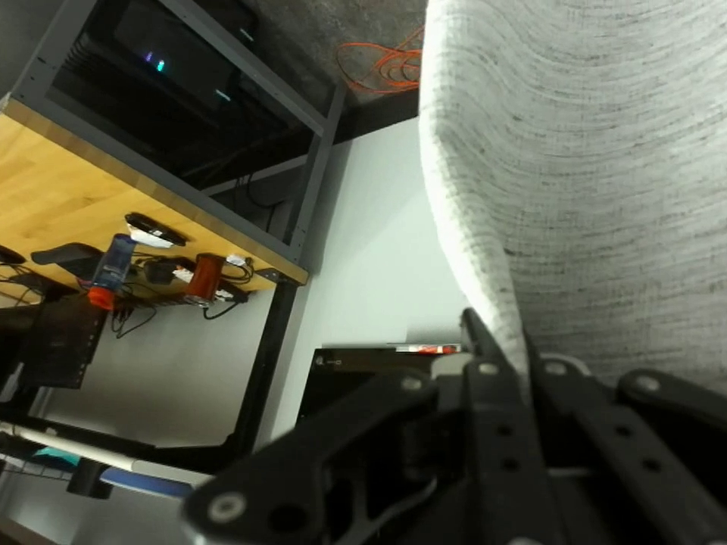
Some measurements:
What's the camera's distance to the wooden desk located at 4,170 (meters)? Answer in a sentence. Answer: The wooden desk located at 4,170 sits 1.63 metres from the camera.
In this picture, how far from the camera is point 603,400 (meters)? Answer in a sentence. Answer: The estimated depth of point 603,400 from the camera is 0.11 metres.
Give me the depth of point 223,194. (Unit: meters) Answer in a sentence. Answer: In this image, the depth of point 223,194 is roughly 2.60 metres.
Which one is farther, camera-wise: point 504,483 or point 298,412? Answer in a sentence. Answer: In terms of distance to the camera, between point 504,483 and point 298,412 the larger belongs to point 298,412.
